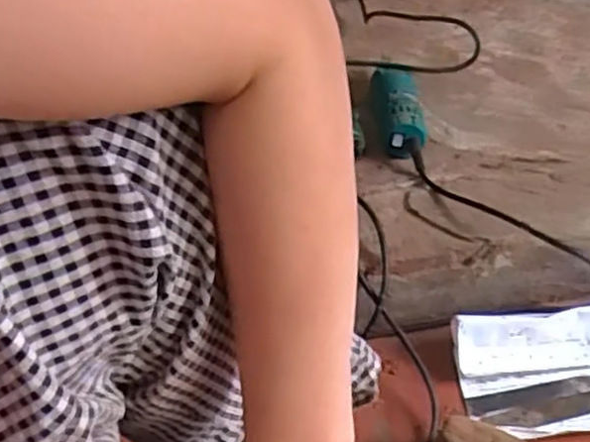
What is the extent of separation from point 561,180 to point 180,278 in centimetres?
55.6

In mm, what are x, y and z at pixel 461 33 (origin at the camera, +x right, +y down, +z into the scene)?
(258, -290, 1101)

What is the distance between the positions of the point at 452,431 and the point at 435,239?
0.195 metres

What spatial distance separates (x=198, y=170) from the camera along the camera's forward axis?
1.011 feet

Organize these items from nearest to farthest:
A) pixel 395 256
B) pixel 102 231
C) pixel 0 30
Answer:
1. pixel 0 30
2. pixel 102 231
3. pixel 395 256

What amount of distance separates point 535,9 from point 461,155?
52.0 cm

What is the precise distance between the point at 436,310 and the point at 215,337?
1.383 ft

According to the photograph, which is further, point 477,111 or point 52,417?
point 477,111

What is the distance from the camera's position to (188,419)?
1.300 ft

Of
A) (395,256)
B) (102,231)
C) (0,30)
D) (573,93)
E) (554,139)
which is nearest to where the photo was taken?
(0,30)

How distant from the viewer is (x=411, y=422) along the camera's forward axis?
0.670m

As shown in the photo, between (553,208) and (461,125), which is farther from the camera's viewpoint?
(461,125)

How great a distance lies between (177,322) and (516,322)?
448 millimetres

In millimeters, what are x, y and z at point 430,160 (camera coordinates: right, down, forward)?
(155, -69, 809)

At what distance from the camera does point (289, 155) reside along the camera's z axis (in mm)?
291

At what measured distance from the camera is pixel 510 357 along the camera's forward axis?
2.271 ft

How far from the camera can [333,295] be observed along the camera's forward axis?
0.322 meters

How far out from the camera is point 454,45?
1090 millimetres

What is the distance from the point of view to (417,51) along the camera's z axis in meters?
1.076

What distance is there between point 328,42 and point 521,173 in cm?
54.9

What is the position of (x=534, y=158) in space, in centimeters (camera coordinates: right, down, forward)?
(28.1, -7.4, 82.3)

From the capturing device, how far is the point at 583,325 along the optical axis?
69.6 cm

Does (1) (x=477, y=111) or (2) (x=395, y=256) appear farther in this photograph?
(1) (x=477, y=111)
